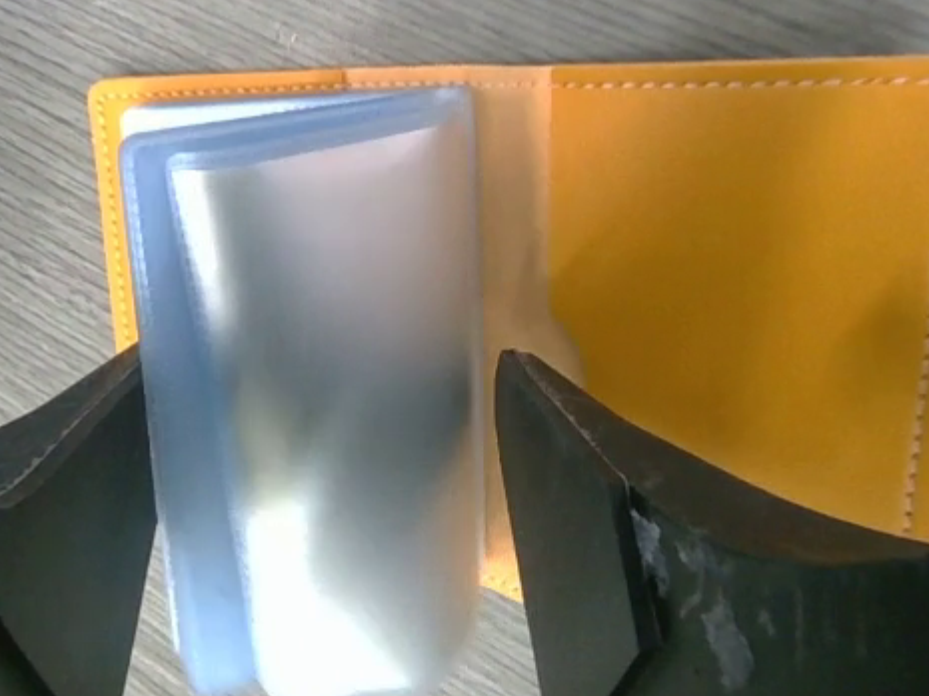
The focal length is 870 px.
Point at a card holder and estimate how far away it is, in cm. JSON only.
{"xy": [300, 207], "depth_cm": 12.2}
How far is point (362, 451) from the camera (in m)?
0.132
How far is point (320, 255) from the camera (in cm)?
12.5
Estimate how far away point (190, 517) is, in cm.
13.4
